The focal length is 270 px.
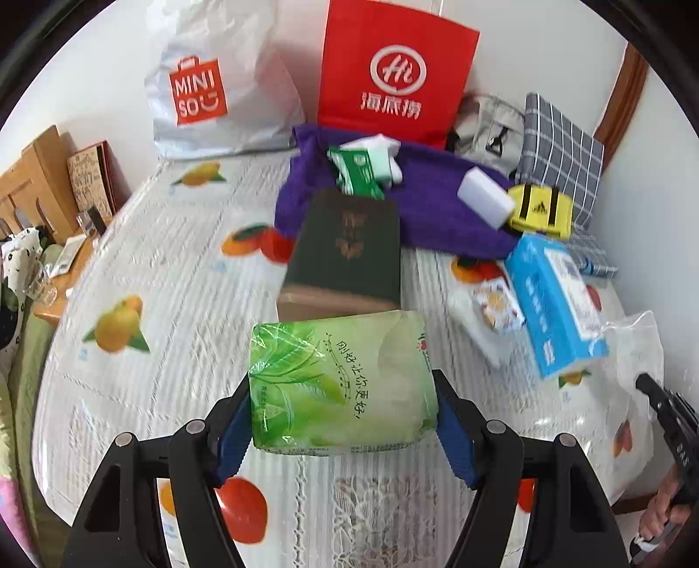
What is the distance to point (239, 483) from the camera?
14.6 centimetres

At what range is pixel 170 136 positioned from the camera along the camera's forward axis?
0.973 ft

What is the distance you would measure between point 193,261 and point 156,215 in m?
0.117

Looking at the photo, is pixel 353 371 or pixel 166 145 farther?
pixel 166 145

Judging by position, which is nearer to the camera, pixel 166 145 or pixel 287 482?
pixel 287 482

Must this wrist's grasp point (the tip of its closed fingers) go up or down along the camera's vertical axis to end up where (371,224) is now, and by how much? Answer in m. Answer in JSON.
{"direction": "up", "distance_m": 0.097}

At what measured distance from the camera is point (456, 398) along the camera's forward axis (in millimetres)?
90

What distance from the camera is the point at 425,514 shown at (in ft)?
0.487

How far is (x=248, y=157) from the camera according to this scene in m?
0.348

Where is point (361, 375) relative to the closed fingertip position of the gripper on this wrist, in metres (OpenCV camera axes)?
(0.006, -0.008, -0.032)

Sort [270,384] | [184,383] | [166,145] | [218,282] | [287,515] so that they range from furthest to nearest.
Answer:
1. [166,145]
2. [218,282]
3. [184,383]
4. [287,515]
5. [270,384]

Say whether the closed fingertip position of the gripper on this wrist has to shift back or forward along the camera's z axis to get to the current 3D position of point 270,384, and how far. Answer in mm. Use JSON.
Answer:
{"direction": "back", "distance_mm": 33}

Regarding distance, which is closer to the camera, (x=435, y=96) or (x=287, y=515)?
(x=287, y=515)

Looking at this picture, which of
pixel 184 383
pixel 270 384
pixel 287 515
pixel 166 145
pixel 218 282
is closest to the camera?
pixel 270 384

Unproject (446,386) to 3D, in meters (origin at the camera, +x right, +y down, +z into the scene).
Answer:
(0.040, 0.033, 0.098)

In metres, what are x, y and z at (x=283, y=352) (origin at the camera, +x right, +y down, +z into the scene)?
(-0.025, 0.019, 0.104)

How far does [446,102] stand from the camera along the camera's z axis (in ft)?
1.055

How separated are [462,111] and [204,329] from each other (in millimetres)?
543

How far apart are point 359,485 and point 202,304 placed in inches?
7.73

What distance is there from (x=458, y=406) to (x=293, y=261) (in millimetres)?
136

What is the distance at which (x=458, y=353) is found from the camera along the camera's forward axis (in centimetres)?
22.6

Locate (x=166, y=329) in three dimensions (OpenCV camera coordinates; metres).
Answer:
(-0.157, 0.023, 0.197)

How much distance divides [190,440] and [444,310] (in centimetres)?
23.6

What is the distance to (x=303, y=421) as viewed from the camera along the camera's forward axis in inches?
3.60

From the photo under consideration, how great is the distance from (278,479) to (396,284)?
15.8cm

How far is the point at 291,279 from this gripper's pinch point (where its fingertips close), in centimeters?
7.2

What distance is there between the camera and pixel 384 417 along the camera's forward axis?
0.092 meters
